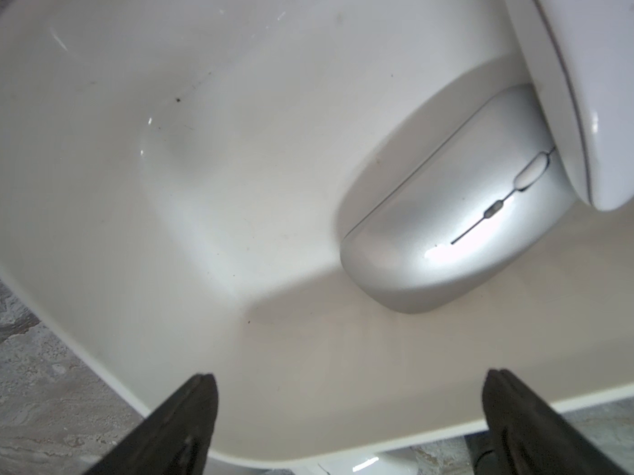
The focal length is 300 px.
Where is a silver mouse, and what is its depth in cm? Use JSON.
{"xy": [450, 223], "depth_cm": 13.6}
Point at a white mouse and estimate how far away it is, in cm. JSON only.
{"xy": [605, 50], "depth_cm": 8.9}
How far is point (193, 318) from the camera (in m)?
0.170
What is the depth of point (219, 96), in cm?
13.4
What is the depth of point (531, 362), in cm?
12.1
